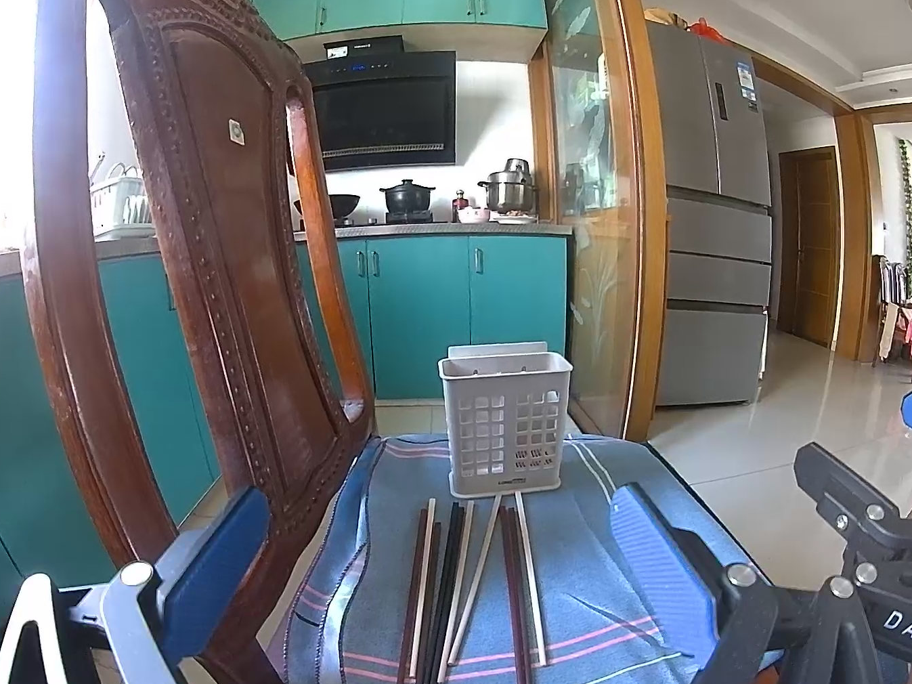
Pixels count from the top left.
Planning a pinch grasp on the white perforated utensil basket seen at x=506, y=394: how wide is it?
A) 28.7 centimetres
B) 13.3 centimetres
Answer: B
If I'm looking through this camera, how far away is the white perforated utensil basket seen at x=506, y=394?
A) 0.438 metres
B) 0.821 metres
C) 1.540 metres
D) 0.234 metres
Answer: A
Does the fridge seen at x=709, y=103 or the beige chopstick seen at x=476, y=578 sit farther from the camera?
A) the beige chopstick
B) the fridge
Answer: B
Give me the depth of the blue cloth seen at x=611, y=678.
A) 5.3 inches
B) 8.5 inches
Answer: B
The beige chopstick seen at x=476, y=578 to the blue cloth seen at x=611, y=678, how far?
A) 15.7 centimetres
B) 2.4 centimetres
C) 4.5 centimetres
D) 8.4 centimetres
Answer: A
